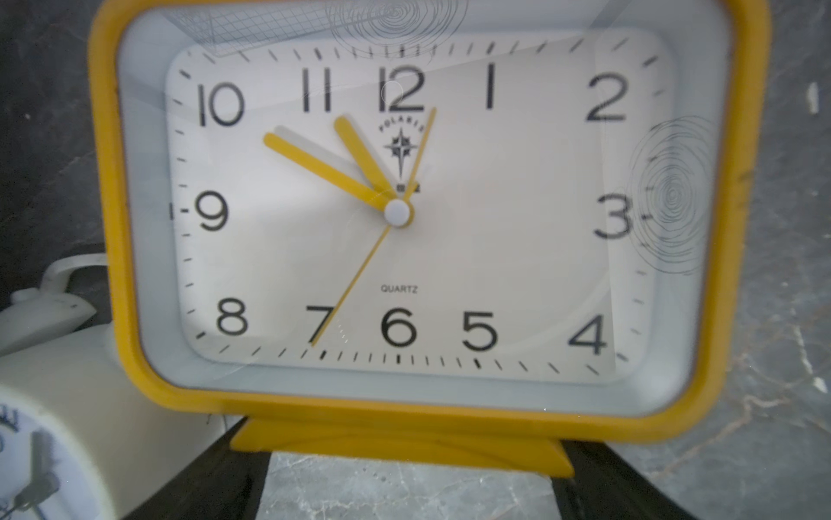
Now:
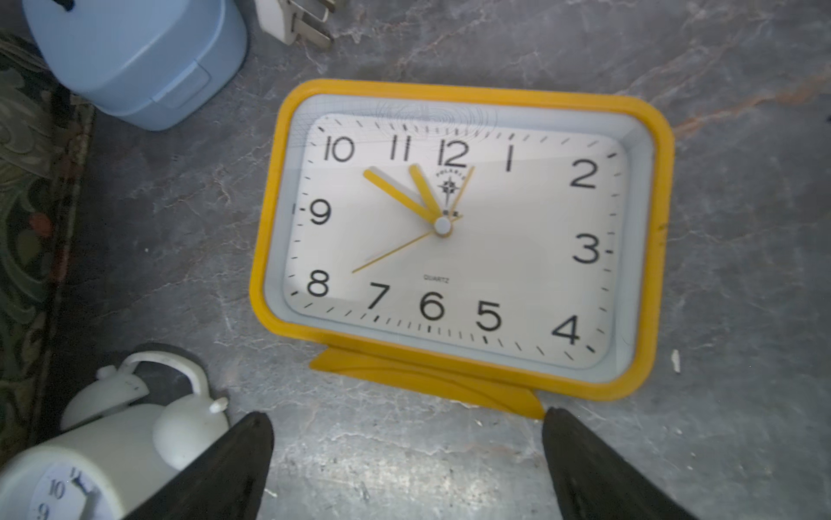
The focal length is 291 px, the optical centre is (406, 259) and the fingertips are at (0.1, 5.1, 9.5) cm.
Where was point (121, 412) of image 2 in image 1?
[59, 337]
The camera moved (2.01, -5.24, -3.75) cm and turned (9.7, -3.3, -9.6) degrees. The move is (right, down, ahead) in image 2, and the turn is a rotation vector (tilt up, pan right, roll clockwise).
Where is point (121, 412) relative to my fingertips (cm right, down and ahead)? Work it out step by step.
In image 1: (59, 337)
Lens distortion: small
Corrected for the turn = (59, 337) rotated by (-9.7, 3.3, 9.6) degrees = (72, 327)
Shift in y = 327 - 412 = -85 px
Pixels from centre = 327 - 259 = 68 px
Depth = (focal length * move down - pixels from centre * move ahead) / shift = (291 * (-5.24) - 68 * (-3.75)) / (-85) = (-1524.84 - (-255)) / (-85) = -1269.84 / (-85) = 14.9 cm
Right of the camera ~ -14.7 cm
Down from the camera ~ 7.3 cm
From the fingertips = (right, down, depth) - fingertips = (-14.7, 7.3, 14.9) - (0.1, 5.1, 9.5) = (-14.8, 2.2, 5.4) cm
Would the fingertips close on that exact spot? no
